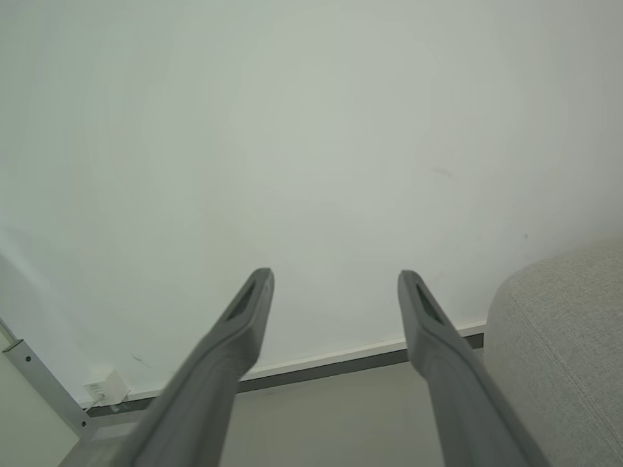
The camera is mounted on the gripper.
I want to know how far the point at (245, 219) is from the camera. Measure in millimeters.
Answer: 696 mm
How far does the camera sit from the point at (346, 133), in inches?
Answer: 24 in
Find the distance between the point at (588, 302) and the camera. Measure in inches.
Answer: 11 in
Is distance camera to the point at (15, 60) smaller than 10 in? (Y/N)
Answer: N
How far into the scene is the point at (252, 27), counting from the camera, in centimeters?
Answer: 57 cm
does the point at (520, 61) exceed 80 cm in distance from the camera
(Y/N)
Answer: N
